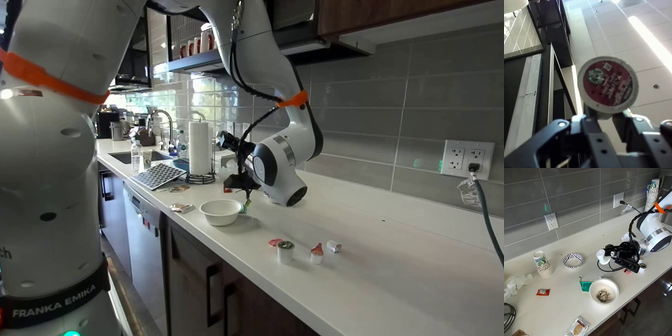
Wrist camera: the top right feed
Prompt: The white coffee pod at pixel x=607, y=84 — how wide is it in reality in centimetres? Number only.
Response: 4.5

